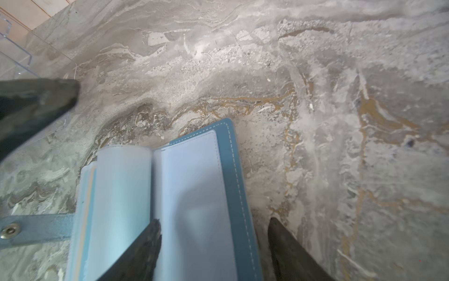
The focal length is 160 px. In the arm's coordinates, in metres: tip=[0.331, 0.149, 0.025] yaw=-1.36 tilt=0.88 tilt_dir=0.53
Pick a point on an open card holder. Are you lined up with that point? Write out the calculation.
Open card holder: at (194, 175)
Going straight down, the gripper lands at: (211, 227)
Gap right in the image ≈ -0.012 m
Gap up in the image ≈ 0.029 m
Image right, in the arm's axes = (cos(yaw), sin(yaw)) = (cos(-1.36), sin(-1.36)) = (0.209, -0.978)
Image up, in the arm's axes = (-sin(yaw), cos(yaw)) = (0.978, 0.209)
Move = gap right × image right + gap up × image up = -0.012 × (0.209, -0.978) + 0.029 × (0.978, 0.209) = (0.026, 0.018) m
New position = tip + move = (0.331, 0.149) + (0.026, 0.018) = (0.357, 0.167) m
Length of the move = √(0.026² + 0.018²) = 0.032 m
Lined up (within 0.02 m)? 0.032 ≥ 0.02, so no
